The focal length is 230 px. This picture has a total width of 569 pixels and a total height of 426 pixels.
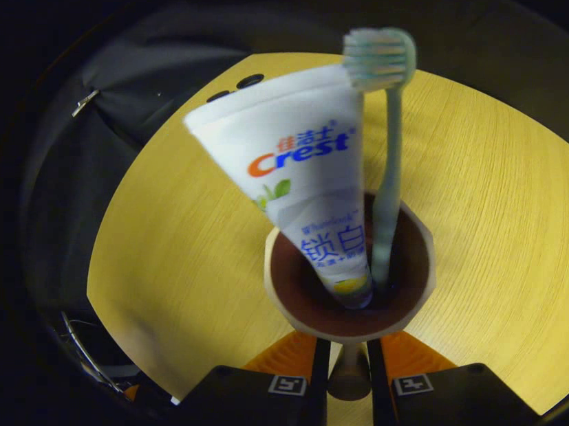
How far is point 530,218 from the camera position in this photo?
0.117m

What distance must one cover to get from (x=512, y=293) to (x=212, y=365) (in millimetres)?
328

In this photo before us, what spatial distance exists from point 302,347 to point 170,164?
13.51 inches

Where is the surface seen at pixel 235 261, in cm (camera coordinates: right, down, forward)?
(-5.1, 5.4, 21.6)

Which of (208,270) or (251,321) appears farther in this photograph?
(208,270)

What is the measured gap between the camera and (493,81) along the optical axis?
0.455ft

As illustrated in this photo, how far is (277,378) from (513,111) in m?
0.419

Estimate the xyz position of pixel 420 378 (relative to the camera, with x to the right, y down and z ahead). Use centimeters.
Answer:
(4.4, 7.0, 4.7)

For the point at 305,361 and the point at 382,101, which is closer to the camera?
the point at 305,361

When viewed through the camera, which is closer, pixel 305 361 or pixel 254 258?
pixel 305 361

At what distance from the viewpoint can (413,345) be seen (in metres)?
0.072

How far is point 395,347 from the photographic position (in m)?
0.076

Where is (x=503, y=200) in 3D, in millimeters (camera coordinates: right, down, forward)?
(211, -18, 138)

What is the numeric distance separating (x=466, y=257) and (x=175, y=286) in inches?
12.48

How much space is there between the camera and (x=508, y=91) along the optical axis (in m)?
0.133

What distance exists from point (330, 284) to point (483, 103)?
336 millimetres

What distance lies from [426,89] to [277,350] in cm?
35.6

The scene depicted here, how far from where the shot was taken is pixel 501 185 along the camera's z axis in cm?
14.2

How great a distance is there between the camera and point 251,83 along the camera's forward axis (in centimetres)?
33.4

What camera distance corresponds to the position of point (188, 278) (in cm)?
23.3

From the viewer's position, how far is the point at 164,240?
26.8 cm

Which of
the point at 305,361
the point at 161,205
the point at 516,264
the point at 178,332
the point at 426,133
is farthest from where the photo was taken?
the point at 161,205

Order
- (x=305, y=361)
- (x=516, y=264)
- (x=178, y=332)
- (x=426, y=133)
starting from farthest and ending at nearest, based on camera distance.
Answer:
(x=178, y=332)
(x=426, y=133)
(x=516, y=264)
(x=305, y=361)
